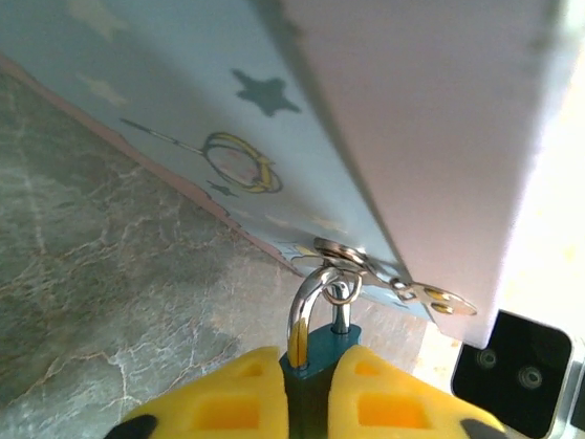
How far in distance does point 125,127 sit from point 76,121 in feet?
0.04

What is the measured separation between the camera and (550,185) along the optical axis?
1.897ft

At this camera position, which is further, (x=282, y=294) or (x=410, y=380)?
(x=282, y=294)

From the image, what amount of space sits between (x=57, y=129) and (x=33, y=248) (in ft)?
0.07

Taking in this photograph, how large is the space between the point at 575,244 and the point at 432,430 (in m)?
0.61

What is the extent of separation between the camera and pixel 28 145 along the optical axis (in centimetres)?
7.0

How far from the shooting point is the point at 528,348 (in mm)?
156

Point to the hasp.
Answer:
(339, 250)

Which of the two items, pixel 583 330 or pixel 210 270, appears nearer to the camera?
pixel 210 270

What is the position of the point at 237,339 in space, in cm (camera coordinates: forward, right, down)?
(14.2, -1.9, 4.2)

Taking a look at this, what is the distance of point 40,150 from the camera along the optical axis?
0.07m

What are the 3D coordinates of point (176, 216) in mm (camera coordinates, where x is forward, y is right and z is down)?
(103, -29, -1)

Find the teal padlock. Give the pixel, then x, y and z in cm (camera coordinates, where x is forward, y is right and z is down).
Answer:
(312, 397), at (8.3, 0.4, 3.6)

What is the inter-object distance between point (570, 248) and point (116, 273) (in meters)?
0.62

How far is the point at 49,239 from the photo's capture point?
77 millimetres

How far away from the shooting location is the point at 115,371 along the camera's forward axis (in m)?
0.10

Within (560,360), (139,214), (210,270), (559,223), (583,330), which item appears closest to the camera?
(139,214)

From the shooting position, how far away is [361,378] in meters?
0.08

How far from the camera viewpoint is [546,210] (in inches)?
22.64
